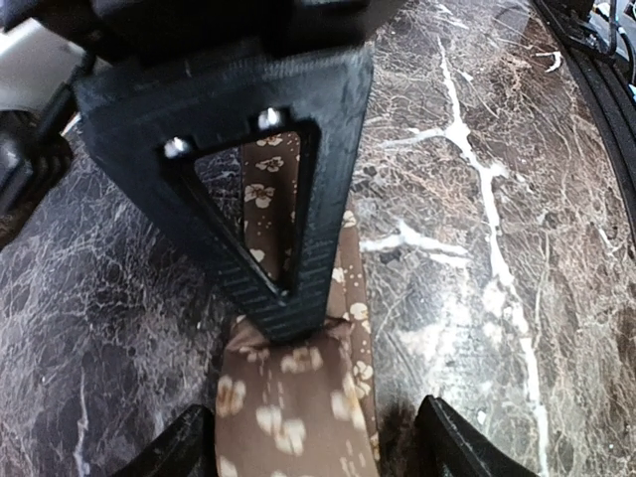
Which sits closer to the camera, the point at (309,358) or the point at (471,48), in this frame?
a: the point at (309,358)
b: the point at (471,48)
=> a
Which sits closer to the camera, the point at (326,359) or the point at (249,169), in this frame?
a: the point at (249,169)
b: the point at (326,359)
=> b
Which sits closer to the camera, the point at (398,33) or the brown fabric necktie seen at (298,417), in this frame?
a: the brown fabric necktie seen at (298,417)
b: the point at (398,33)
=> a
